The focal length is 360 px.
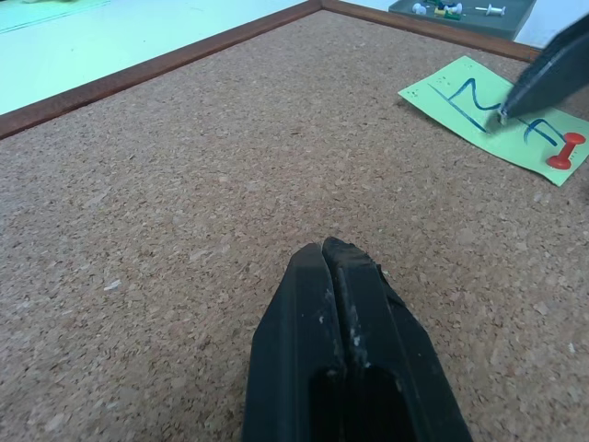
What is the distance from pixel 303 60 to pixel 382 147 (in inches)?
4.21

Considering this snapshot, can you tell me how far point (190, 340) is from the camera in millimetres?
105

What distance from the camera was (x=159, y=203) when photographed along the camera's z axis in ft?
0.475

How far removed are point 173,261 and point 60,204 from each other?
2.42 inches

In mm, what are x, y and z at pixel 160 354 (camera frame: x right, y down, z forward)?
(-38, 38, 103)

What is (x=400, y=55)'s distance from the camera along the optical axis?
0.770 feet

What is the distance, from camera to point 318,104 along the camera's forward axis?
0.637 feet

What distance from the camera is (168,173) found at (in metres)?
0.158

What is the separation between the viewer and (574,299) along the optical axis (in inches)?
4.34

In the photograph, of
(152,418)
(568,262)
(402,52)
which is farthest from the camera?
(402,52)

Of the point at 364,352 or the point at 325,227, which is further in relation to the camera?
the point at 325,227

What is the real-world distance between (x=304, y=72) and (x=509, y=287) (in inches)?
6.67

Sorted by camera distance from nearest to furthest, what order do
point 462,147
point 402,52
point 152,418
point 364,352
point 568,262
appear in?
point 364,352
point 152,418
point 568,262
point 462,147
point 402,52

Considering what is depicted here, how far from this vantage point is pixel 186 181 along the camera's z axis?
0.503ft

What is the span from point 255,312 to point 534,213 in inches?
4.29

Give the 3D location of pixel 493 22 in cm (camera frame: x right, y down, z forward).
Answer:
(14.3, -14.4, 25.7)

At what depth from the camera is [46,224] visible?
0.139 metres

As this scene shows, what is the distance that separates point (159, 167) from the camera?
0.161 metres

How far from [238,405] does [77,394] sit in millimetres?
43

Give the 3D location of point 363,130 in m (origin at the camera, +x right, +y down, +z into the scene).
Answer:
(0.033, -0.044, 0.175)

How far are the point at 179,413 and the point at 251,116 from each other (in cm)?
14.2

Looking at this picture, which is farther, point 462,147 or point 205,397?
point 462,147
